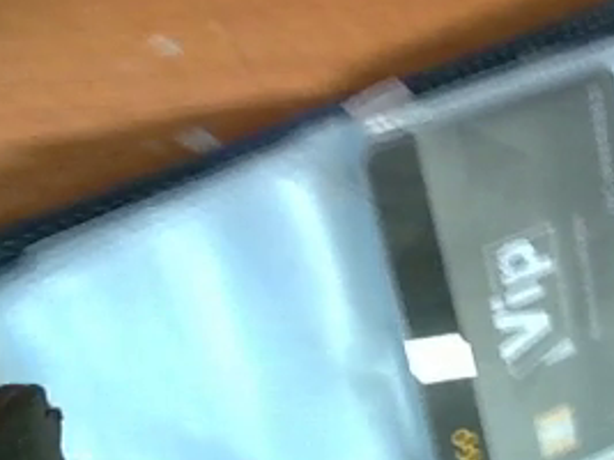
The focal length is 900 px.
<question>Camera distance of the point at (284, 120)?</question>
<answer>16.7 cm from the camera.</answer>
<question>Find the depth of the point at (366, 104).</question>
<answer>Approximately 16.6 cm.</answer>
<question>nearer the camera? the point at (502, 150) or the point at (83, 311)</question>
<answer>The point at (83, 311).</answer>
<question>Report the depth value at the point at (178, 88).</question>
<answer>It's roughly 15.8 cm from the lens.</answer>
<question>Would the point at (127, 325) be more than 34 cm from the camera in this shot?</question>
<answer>no</answer>
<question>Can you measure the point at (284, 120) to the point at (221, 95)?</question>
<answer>Estimated: 1.3 cm.</answer>
